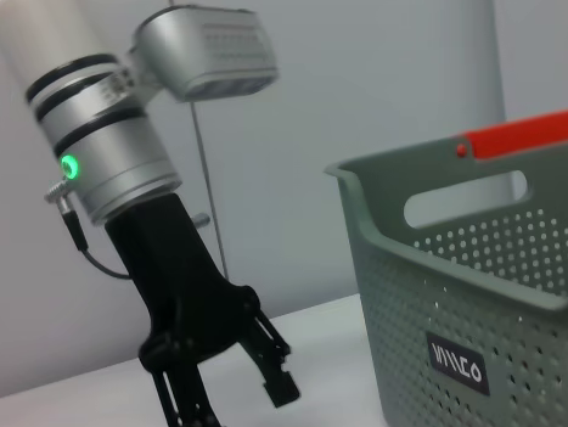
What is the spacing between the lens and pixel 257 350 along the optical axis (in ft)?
1.585

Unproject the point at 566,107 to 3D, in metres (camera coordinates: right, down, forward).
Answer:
(0.284, -0.107, 0.730)

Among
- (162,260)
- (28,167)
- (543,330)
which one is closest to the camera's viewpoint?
(543,330)

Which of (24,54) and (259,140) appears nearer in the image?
(24,54)

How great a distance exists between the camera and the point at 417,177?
55.3 cm

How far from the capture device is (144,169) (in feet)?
1.468

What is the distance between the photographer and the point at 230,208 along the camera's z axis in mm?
842

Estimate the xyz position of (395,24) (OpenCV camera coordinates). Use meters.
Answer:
(0.129, -0.218, 0.843)

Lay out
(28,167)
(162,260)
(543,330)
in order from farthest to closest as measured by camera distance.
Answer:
(28,167), (162,260), (543,330)

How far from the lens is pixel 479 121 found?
2.917ft

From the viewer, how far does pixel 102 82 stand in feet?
1.477

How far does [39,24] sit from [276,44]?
15.81 inches

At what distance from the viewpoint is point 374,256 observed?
45.5 centimetres

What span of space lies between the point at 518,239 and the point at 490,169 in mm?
63

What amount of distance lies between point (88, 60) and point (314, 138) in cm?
42.6

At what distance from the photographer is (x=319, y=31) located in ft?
2.706

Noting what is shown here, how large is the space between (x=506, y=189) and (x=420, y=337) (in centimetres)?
53.5

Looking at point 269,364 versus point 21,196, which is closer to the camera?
point 269,364

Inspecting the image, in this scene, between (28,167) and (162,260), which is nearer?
(162,260)

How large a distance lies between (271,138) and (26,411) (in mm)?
374

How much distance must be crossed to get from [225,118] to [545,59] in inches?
13.66

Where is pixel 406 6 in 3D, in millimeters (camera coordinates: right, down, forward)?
(141, -238, 840)

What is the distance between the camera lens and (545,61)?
29.56 inches
